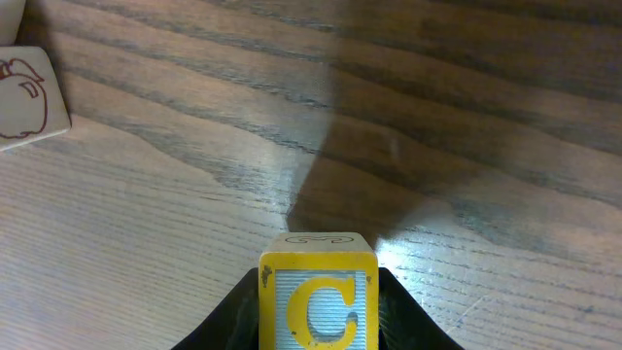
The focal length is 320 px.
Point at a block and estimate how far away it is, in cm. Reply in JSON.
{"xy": [318, 266], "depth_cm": 7.8}
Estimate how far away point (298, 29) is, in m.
0.09
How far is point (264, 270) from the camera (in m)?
0.08
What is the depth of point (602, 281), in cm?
9.4
